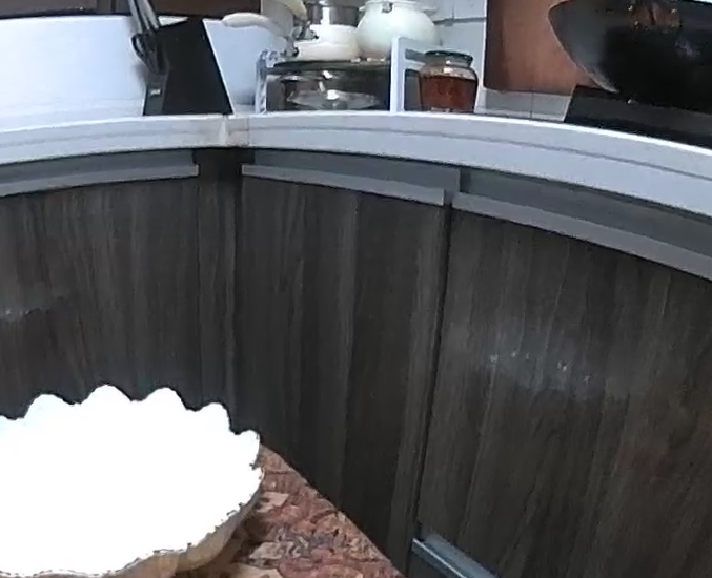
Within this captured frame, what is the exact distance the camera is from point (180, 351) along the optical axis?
0.85 meters

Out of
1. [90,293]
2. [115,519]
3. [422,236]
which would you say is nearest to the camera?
[115,519]

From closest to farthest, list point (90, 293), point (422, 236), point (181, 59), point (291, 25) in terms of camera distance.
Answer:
point (422, 236) → point (90, 293) → point (181, 59) → point (291, 25)

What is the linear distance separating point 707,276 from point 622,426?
12.6 cm

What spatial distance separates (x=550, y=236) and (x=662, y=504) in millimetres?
206

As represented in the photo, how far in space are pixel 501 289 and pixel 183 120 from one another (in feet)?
1.49

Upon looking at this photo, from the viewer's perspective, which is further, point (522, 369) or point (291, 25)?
point (291, 25)

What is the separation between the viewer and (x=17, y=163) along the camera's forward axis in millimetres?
664

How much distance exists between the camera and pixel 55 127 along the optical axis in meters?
0.67

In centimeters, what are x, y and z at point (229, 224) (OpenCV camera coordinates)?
(-16.4, -8.9, 85.4)

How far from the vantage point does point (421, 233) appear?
1.877 ft

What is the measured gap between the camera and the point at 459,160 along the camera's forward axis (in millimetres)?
508

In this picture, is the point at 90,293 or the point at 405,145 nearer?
the point at 405,145

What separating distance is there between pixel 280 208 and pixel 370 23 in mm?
626

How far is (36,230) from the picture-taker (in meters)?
0.70

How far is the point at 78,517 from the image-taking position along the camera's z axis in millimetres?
490

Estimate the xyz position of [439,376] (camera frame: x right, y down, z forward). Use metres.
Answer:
(0.075, 0.077, 0.577)

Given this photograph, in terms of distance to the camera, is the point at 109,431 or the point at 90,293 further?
the point at 90,293

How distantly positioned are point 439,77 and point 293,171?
0.50 metres

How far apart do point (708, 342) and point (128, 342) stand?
669 mm

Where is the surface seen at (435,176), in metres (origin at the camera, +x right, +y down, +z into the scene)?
(0.069, -0.099, 0.553)

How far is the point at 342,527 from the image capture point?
52.4 cm

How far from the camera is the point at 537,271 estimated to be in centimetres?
48.3
